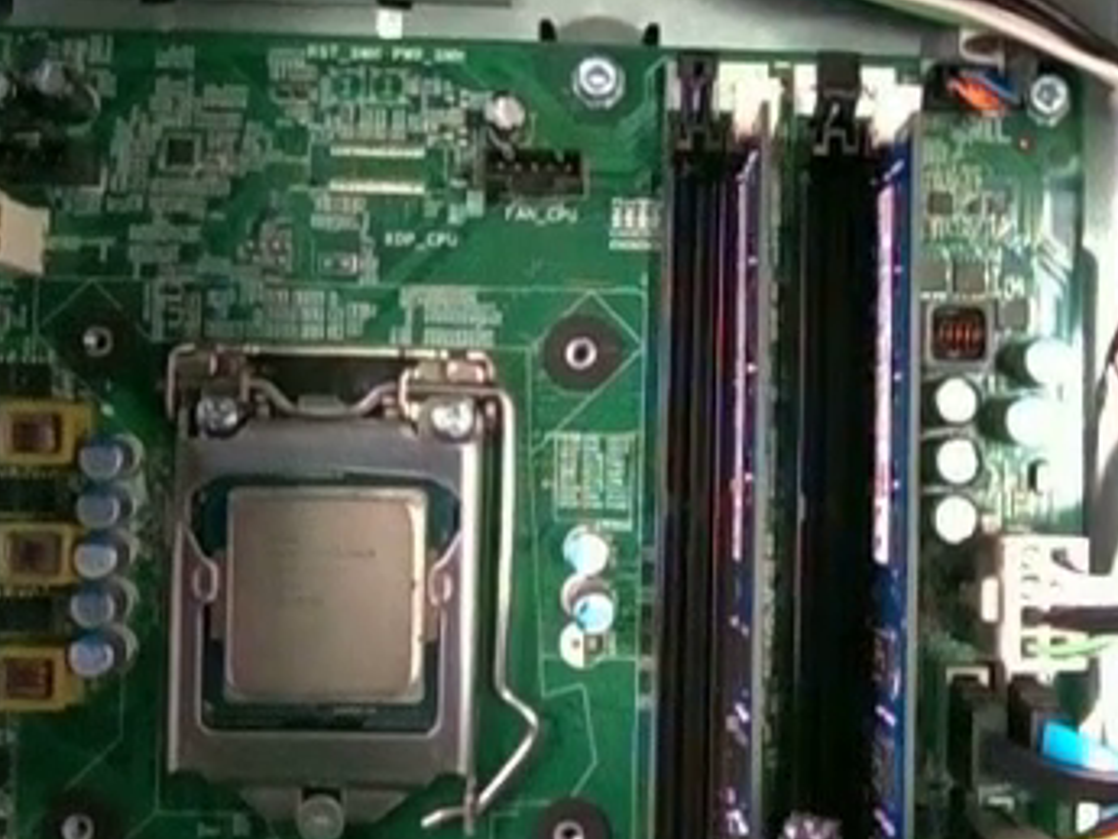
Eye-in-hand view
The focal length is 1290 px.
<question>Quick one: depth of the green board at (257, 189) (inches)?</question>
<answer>7.9 inches</answer>
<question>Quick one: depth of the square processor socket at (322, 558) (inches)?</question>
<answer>7.6 inches</answer>
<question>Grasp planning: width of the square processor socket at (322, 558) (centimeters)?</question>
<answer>3.0 centimeters</answer>
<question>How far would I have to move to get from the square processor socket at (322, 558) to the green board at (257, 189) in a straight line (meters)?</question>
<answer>0.059 meters</answer>
